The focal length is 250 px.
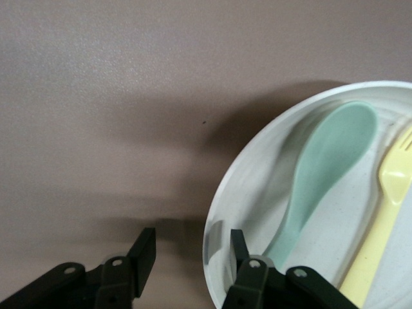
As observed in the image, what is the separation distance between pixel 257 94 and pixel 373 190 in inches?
4.34

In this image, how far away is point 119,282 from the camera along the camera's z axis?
0.097 meters

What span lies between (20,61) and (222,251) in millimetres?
164

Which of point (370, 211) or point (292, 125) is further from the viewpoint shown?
point (370, 211)

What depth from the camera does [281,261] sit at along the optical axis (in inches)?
6.33

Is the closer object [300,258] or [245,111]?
[245,111]

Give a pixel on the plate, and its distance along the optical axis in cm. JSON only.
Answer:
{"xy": [222, 212], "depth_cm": 15.7}

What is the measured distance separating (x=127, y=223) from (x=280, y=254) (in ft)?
0.339

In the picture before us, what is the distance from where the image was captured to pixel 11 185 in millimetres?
153

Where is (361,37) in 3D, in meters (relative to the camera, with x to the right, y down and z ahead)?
(0.096, -0.075, 0.155)

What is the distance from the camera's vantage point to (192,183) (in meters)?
0.166

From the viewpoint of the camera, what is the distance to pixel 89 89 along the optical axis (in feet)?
0.477

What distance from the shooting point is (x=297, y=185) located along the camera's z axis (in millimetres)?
152

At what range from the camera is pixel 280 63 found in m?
0.153

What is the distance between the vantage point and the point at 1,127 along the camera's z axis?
145 mm

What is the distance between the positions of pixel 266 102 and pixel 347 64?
57 mm

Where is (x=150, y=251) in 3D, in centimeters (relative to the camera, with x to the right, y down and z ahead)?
(-3.4, 5.6, 14.8)

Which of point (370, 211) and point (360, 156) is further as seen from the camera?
point (370, 211)
